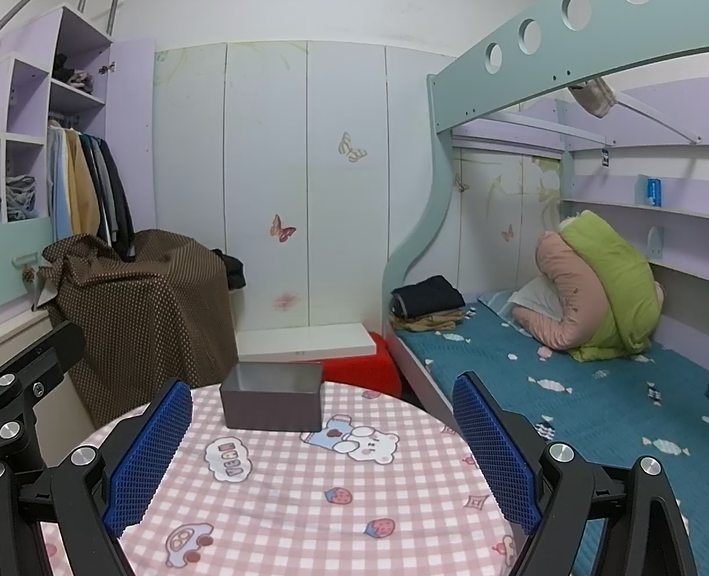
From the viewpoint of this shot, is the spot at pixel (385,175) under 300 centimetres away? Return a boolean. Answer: true
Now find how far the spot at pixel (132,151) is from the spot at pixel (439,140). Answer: 154.4 centimetres
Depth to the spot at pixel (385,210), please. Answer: 177.0 centimetres
